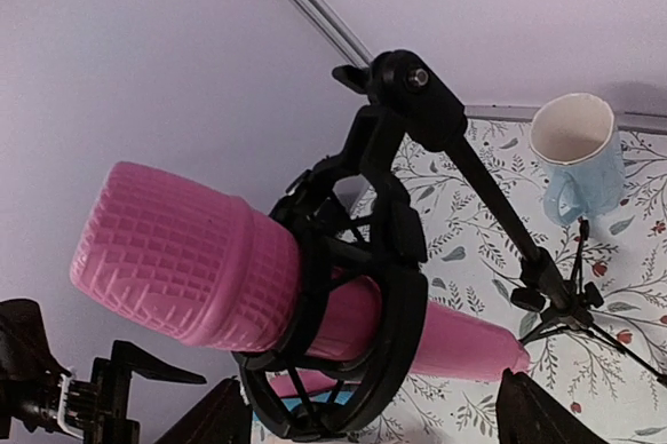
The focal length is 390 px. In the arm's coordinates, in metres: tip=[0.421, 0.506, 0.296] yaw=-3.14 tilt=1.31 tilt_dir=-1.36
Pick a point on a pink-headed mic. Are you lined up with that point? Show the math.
Pink-headed mic: pixel (176, 255)
Spot straight below the gripper: (385, 403)
Error right in the picture ≈ -0.014 m
Error up in the picture ≈ 0.021 m
Picture right, in the arm's axes = (cos(yaw), sin(yaw)) = (cos(-3.14), sin(-3.14)) = (-1.000, -0.002)
Picture up, in the arm's axes = (-sin(yaw), cos(yaw)) = (0.002, -1.000)
Move = error right · picture right + error up · picture up = -0.014 · (-1.000, -0.002) + 0.021 · (0.002, -1.000) = (0.014, -0.021) m
Goal = tip + move = (0.421, 0.506) + (0.014, -0.021) = (0.435, 0.485) m
Distance to move = √(0.014² + (-0.021)²) = 0.025 m
Lined up (within 0.02 m)? 0.025 ≥ 0.02, so no
